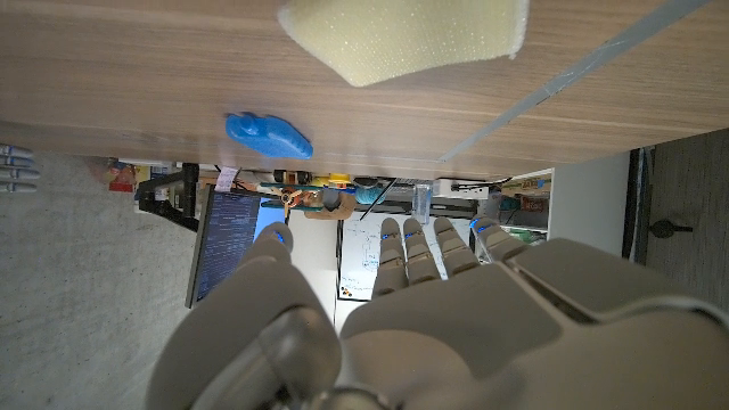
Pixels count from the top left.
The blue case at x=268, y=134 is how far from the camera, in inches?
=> Close to 12.6 inches.
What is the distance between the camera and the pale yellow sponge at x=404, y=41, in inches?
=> 5.3 inches or so.
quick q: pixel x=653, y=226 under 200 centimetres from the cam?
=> Yes.
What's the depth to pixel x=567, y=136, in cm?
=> 31.6 centimetres, roughly.
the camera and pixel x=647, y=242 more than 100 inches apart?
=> No.
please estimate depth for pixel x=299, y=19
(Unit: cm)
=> Roughly 12.3 centimetres from the viewpoint.
